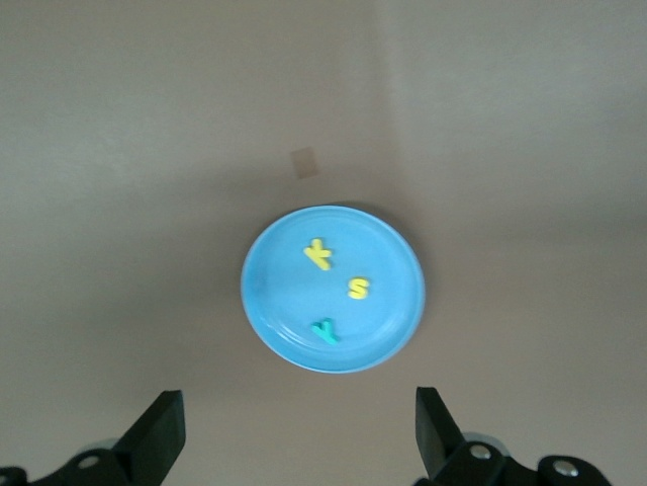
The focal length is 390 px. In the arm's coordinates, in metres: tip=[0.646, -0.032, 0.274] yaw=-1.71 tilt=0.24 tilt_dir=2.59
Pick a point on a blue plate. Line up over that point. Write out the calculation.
Blue plate: pixel (334, 284)
Spot straight below the gripper: (341, 228)
Offset right in the image ~ -0.009 m
Offset up in the image ~ -0.065 m
Image right, in the arm's axes = (cos(yaw), sin(yaw)) = (cos(-1.71), sin(-1.71)) = (-0.139, -0.990)
Image up, in the arm's axes = (-sin(yaw), cos(yaw)) = (0.990, -0.139)
Move = offset right * image right + offset up * image up = -0.009 * (-0.139, -0.990) + (-0.065) * (0.990, -0.139) = (-0.063, 0.018) m
Target = tip + move = (0.646, -0.032) + (-0.063, 0.018) = (0.583, -0.014) m
Length of the move = sqrt((-0.063)**2 + 0.018**2) = 0.066 m
Lined up before moving (within 0.02 m)? 0.066 >= 0.02, so no
